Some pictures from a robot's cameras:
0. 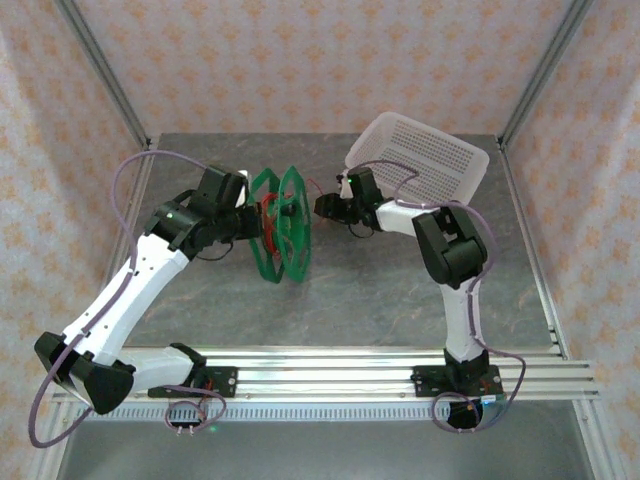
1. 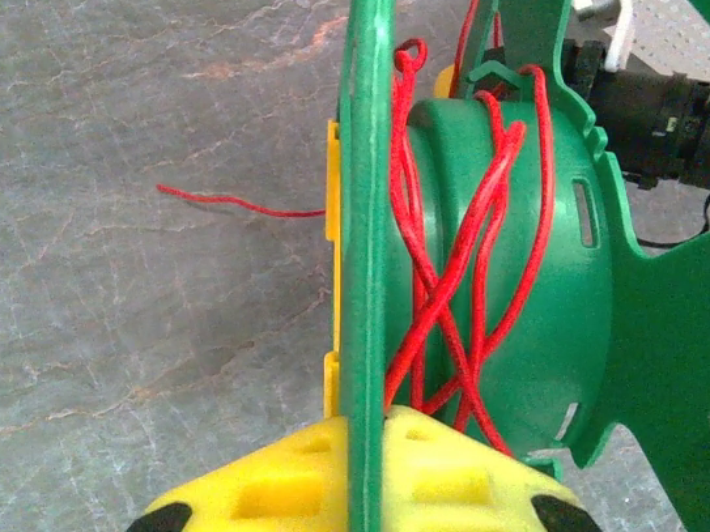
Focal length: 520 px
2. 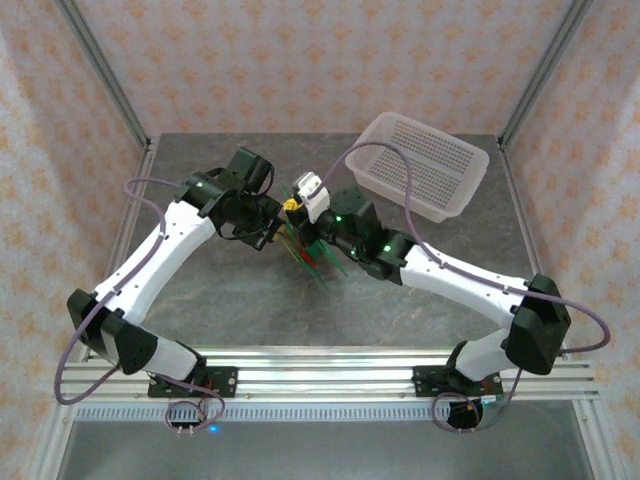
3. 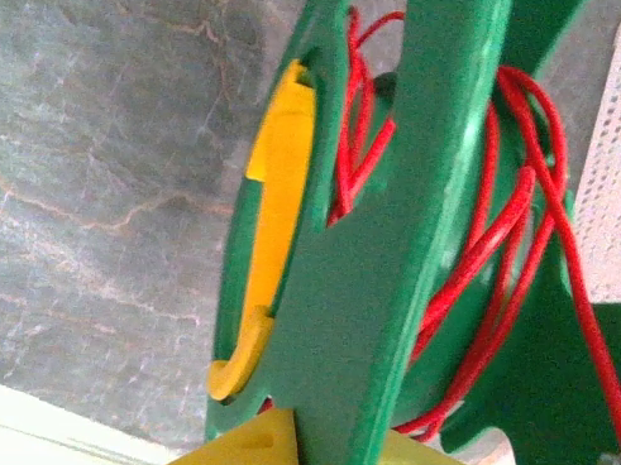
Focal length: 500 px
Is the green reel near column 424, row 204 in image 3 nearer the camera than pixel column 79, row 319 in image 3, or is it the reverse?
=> the green reel near column 424, row 204 in image 3
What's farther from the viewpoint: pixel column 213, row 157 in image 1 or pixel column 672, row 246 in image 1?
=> pixel column 672, row 246 in image 1
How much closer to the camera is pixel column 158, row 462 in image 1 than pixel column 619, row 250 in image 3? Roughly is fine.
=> 11 cm
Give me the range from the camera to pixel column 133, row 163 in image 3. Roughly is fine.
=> approx. 28 cm
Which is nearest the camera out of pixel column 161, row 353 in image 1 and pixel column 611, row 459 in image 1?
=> pixel column 161, row 353 in image 1
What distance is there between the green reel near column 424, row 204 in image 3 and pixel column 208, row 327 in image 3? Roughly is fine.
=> approx. 32 cm
